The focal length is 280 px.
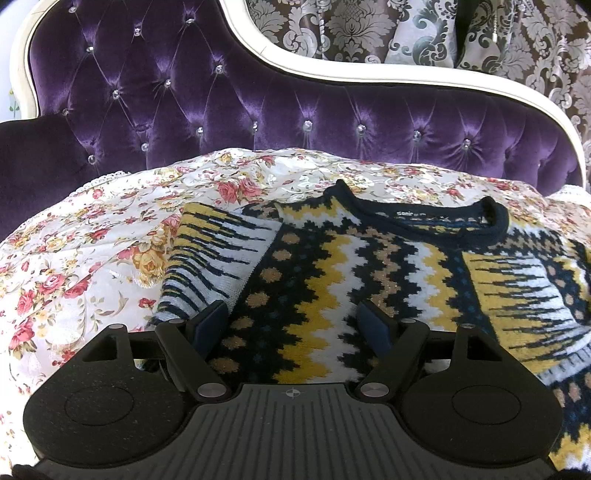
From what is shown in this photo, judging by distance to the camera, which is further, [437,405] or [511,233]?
[511,233]

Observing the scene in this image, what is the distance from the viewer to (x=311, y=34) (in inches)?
15.06

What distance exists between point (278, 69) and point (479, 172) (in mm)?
392

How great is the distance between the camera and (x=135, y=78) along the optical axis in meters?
0.357

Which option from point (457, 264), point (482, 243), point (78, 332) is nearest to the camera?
point (78, 332)

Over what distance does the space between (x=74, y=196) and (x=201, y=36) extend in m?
0.338

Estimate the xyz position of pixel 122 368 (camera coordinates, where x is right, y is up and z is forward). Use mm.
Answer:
(-48, -35, 62)

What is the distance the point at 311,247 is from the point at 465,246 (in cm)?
12.6

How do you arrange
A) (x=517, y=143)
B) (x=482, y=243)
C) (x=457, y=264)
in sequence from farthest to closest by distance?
(x=517, y=143), (x=482, y=243), (x=457, y=264)

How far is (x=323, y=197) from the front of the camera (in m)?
0.250

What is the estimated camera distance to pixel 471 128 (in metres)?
0.362

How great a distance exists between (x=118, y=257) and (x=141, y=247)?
0.72 inches

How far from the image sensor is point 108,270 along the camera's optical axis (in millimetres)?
146

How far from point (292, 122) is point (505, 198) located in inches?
14.04

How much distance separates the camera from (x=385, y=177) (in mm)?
324

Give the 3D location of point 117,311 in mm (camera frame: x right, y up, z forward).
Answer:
(-105, -39, 139)

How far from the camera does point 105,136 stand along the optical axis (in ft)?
1.231

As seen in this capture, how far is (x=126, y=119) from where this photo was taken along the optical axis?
0.384m

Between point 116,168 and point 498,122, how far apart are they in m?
0.681

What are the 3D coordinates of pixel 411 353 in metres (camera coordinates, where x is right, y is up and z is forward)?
(0.036, -0.033, 0.073)

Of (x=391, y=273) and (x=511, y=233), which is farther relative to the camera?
(x=511, y=233)

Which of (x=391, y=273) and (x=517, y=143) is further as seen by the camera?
(x=517, y=143)

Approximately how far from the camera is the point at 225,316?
0.130 m
